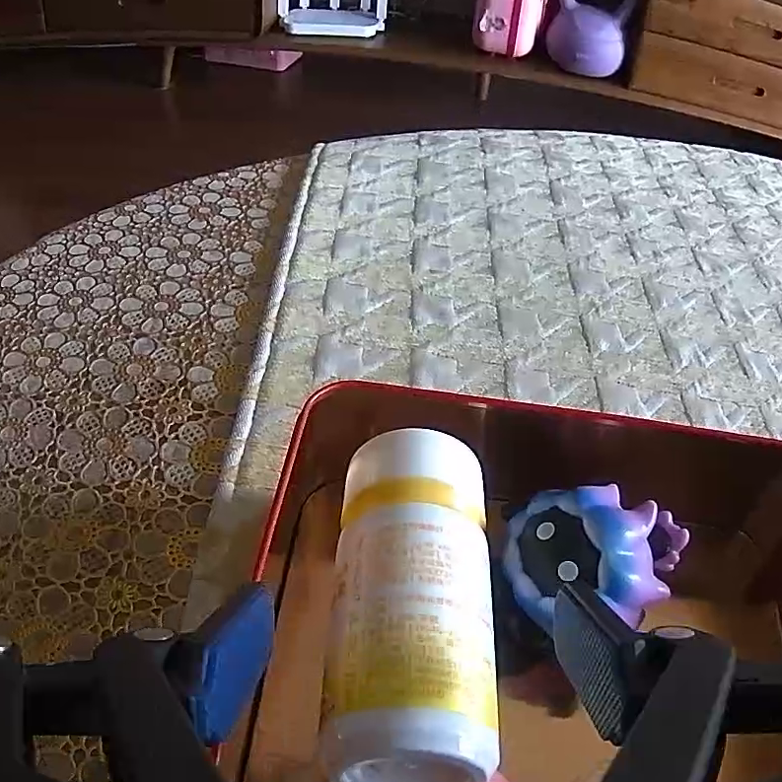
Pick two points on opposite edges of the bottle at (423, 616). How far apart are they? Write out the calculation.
True size ≈ 4.2 cm
Edges: (332, 616), (491, 616)
Size in the image = 491 − 332 = 159 px
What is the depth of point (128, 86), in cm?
163.3
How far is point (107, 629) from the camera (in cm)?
23.5
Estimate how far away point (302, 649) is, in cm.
23.0
